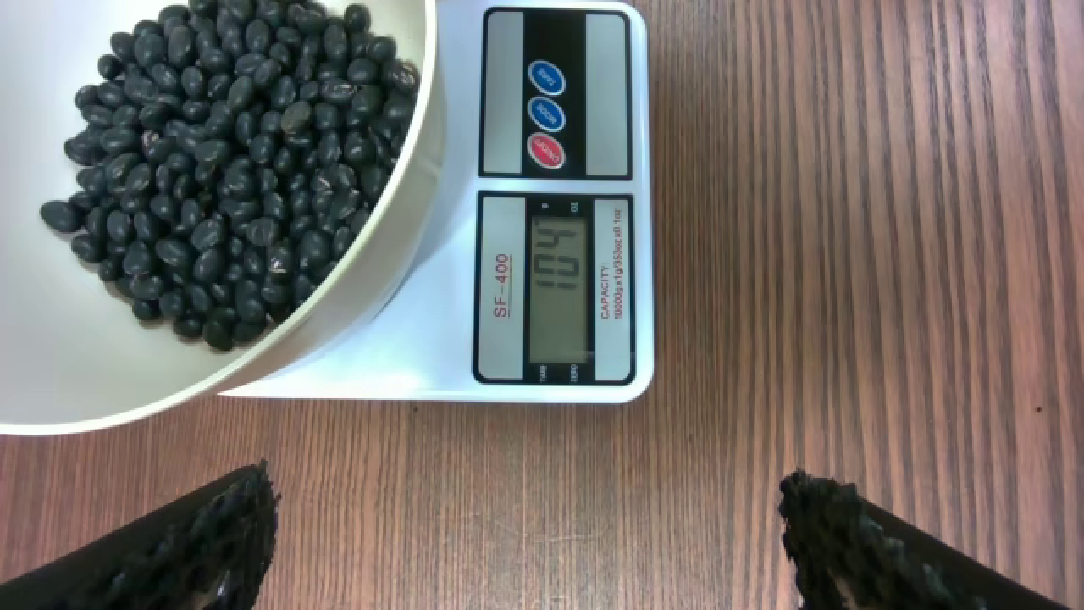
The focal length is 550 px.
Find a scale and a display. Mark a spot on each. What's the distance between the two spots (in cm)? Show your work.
Scale: pixel (514, 322), depth ≈ 19.1 cm
Display: pixel (559, 231), depth ≈ 19.6 cm
Difference across the image ≈ 3.6 cm
Depth difference = 19.6 - 19.1 = 0.5 cm
Straight-line distance = √(difference across the image² + depth difference²) = √(3.6² + 0.5²) = 3.6 cm
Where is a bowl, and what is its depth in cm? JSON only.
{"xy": [99, 370], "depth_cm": 15.7}
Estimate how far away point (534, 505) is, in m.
0.201
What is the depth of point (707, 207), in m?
0.212
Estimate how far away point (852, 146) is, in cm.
21.1
